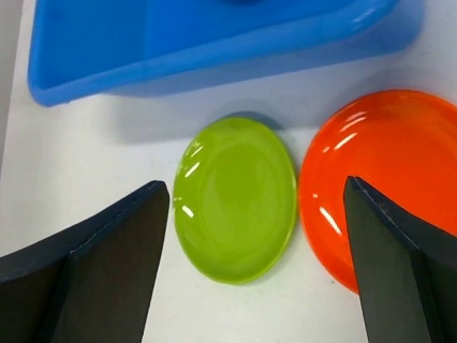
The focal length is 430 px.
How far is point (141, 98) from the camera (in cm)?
51.3
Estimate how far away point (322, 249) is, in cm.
32.8
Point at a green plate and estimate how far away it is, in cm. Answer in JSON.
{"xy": [236, 183], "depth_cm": 40.0}
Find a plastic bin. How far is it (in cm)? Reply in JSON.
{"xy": [126, 16], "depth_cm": 49.7}
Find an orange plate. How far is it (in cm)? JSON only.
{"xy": [408, 140], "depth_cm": 30.6}
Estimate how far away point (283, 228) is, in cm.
35.7
